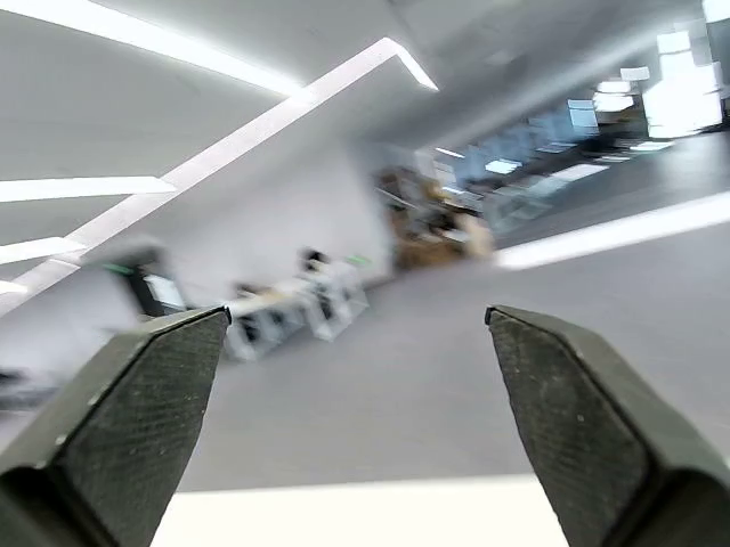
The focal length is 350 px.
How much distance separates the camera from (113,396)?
0.190 feet

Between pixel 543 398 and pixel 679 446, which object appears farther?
pixel 543 398

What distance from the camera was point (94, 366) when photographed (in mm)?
63

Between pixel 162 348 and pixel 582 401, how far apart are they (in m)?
0.080

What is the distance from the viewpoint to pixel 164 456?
0.071 meters

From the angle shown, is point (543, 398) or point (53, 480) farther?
point (543, 398)

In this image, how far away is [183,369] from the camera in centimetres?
7.7

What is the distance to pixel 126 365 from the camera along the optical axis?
0.062m

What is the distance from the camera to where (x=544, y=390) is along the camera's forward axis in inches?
2.85

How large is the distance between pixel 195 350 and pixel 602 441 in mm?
84

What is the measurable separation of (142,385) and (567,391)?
0.079 m

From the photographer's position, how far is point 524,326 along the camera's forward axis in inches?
3.14

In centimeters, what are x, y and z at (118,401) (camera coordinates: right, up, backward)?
(-4.1, -1.8, -5.8)

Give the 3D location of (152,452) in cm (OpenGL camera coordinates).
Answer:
(-4.0, -3.0, -6.7)

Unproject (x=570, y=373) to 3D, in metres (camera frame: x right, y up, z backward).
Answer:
(0.039, -0.014, -0.064)

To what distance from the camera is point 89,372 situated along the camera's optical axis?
6.2cm

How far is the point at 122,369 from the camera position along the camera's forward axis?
61 mm

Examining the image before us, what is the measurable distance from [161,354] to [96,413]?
0.016 meters
